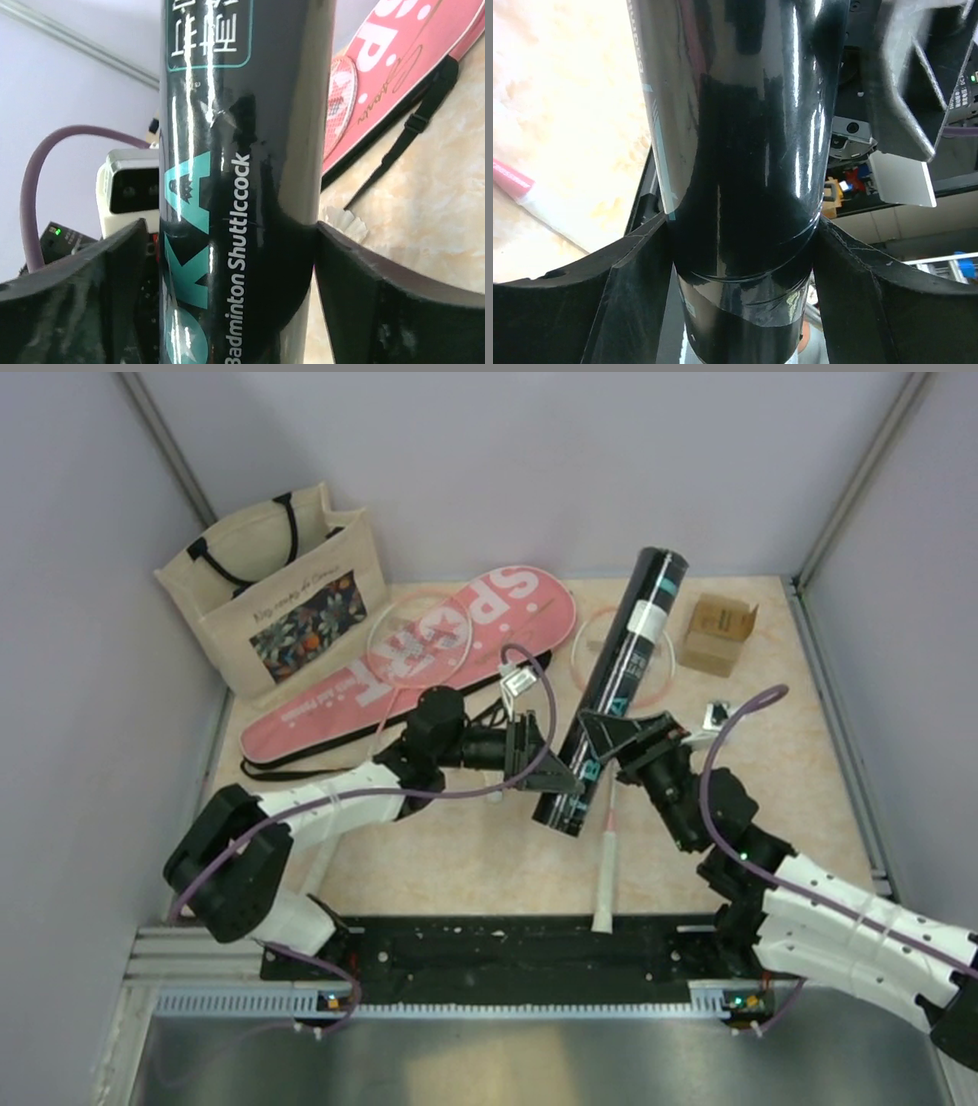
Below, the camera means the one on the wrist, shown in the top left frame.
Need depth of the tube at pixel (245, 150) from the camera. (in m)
0.100
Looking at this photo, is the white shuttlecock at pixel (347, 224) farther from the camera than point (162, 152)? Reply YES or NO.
YES.
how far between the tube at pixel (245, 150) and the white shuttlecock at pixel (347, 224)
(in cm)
38.9
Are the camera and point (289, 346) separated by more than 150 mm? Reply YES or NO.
NO.
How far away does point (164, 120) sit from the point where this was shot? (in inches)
4.4
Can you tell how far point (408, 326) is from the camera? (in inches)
2.6
